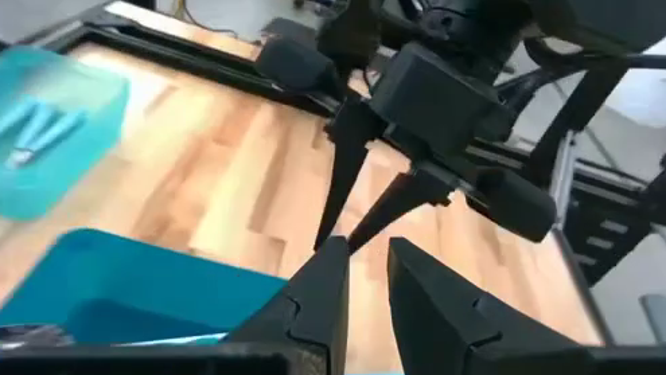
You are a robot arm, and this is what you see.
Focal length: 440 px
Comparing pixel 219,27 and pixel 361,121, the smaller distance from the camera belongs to pixel 361,121.
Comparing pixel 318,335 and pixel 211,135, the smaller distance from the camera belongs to pixel 318,335.
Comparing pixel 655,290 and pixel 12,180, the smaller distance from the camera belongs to pixel 12,180.
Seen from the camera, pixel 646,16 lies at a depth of 0.173 m.
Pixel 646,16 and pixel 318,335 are 0.193 m apart.
